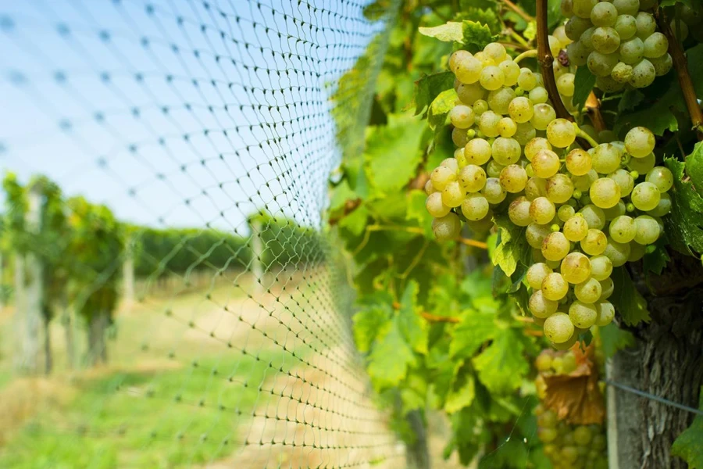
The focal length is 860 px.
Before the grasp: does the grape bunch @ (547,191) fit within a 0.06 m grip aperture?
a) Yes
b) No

b)

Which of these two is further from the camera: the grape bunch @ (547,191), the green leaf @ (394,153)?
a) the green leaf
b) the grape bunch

a)

